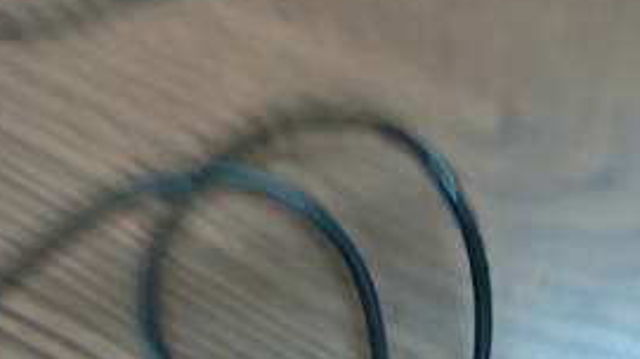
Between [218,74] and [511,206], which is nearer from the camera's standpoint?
[511,206]

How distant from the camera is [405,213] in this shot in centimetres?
23.5

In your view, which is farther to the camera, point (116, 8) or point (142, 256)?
point (116, 8)

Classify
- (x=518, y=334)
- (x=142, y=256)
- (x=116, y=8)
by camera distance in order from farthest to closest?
1. (x=116, y=8)
2. (x=142, y=256)
3. (x=518, y=334)

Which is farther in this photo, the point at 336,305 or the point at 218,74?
the point at 218,74

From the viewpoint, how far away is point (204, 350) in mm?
229

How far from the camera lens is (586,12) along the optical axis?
0.25 meters

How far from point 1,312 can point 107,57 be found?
8.6 centimetres

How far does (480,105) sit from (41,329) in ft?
0.49

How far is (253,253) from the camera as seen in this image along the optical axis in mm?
237

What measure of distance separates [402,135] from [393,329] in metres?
0.06

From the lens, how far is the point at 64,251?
0.24 meters

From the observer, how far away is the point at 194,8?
0.27 metres

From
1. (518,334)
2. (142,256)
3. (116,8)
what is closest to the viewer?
(518,334)

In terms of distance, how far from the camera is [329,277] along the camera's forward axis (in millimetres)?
232

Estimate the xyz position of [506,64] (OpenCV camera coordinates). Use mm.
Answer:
(61, -37, 247)

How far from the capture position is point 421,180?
0.780ft

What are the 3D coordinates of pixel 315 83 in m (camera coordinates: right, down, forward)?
(-0.001, -0.030, 0.252)

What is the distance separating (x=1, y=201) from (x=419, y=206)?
5.09 inches

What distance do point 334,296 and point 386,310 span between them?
0.02 m

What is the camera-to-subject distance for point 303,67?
0.833 feet

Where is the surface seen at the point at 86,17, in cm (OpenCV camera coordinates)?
(-7.5, -5.2, 26.8)
